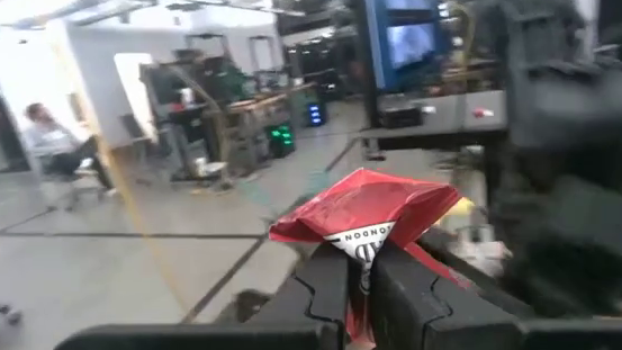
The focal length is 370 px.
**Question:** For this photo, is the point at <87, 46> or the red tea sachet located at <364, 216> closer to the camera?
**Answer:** The red tea sachet located at <364, 216>.

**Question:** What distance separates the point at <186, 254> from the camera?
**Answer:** Roughly 2.79 meters.

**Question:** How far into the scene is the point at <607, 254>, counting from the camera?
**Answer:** Roughly 0.17 meters.

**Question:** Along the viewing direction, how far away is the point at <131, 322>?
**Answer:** Roughly 2.07 meters.

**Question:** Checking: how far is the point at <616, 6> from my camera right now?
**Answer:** Roughly 3.60 meters.

